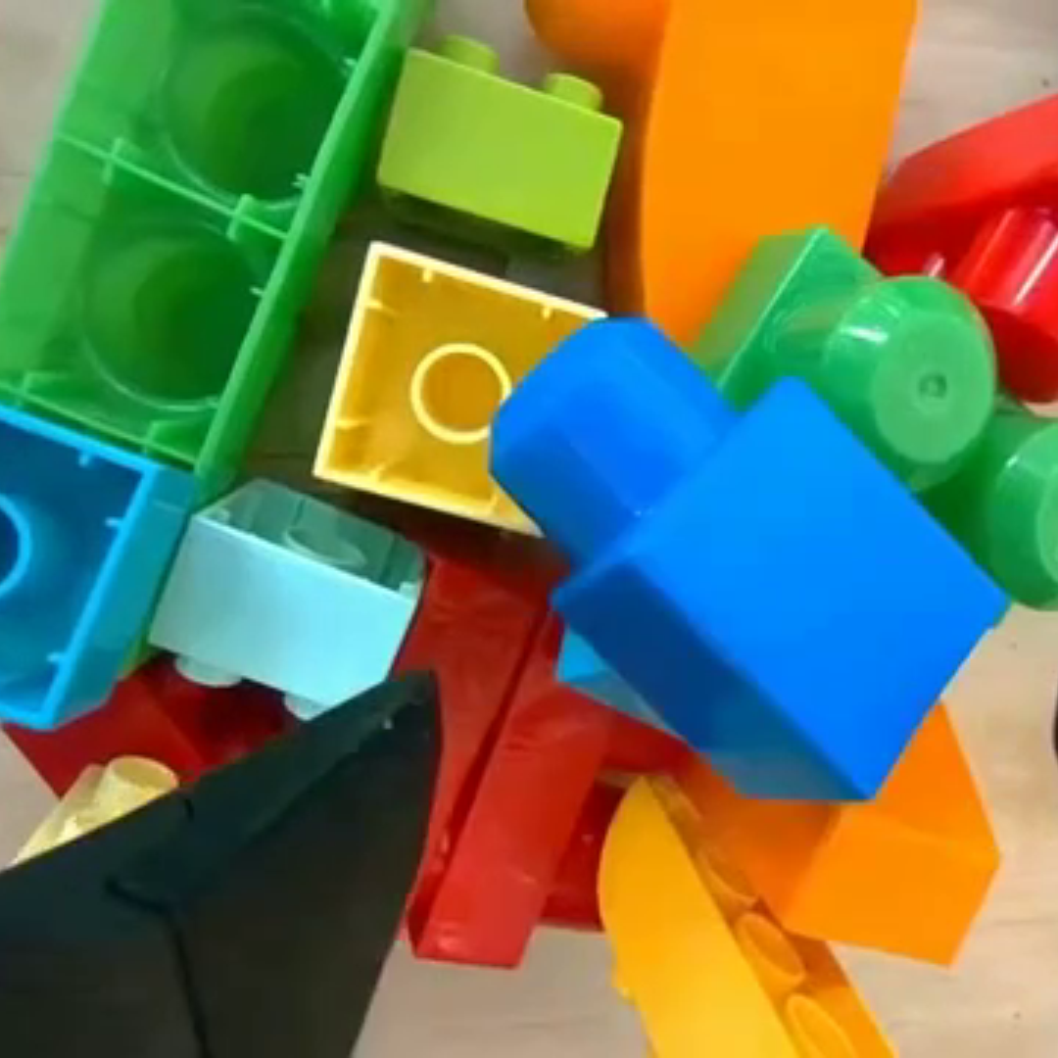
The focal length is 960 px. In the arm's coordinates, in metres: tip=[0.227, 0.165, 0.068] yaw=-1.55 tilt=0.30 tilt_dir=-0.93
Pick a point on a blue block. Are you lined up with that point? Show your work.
Blue block: at (750, 574)
Where the gripper would land: (760, 703)
Offset right in the picture ~ -0.003 m
Offset up in the picture ~ 0.017 m
Picture right, in the arm's axes = (cos(yaw), sin(yaw)) = (cos(-1.55), sin(-1.55)) = (0.021, -1.000)
Picture up, in the arm's axes = (-sin(yaw), cos(yaw)) = (1.000, 0.021)
Move = offset right * picture right + offset up * picture up = -0.003 * (0.021, -1.000) + 0.017 * (1.000, 0.021) = (0.017, 0.003) m
New position = tip + move = (0.227, 0.165) + (0.017, 0.003) = (0.244, 0.168) m
Length of the move = sqrt(0.017**2 + 0.003**2) = 0.017 m
Lined up (within 0.02 m)? 0.017 < 0.02, so yes
